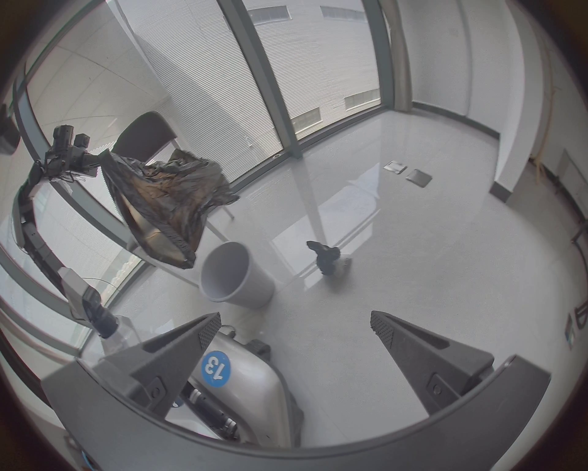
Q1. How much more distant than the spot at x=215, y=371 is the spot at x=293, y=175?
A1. 31.7 inches.

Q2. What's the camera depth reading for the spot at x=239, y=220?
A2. 39.6 inches.

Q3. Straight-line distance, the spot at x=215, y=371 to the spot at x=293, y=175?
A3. 44.9 inches.

